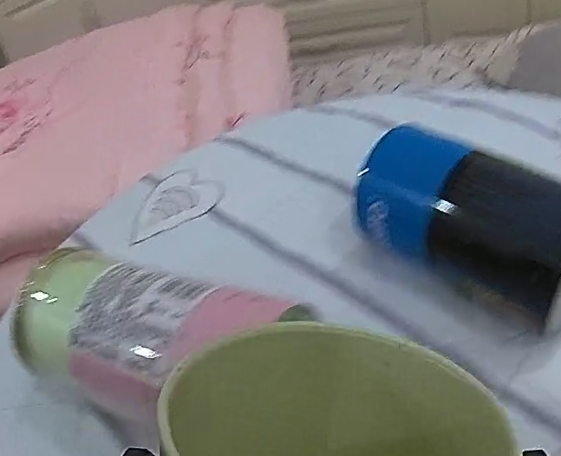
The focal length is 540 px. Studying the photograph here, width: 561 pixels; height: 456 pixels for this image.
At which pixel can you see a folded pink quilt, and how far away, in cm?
(65,157), 84.5 cm

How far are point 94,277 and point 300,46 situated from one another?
1.802 metres

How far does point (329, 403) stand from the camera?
127mm

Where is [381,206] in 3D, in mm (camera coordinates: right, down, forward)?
(46, -10, 242)

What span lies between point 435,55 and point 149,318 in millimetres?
1425

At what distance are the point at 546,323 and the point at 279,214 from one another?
0.170 meters

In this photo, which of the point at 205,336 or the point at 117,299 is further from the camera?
the point at 117,299

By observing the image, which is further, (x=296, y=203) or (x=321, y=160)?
(x=321, y=160)

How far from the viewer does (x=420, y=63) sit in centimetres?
139.2

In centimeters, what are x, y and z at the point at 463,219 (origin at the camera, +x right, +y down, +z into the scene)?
(7.5, -0.5, 21.2)

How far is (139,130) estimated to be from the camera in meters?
0.875

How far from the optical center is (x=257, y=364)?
0.123m

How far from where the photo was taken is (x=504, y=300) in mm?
208

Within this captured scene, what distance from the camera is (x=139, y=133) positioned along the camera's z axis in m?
0.871

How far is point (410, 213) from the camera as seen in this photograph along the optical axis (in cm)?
23.1

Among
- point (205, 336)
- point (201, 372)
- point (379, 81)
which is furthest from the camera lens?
point (379, 81)

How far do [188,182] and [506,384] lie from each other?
0.248 metres

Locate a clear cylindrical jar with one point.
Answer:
[135, 322]

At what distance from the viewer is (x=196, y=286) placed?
0.203m
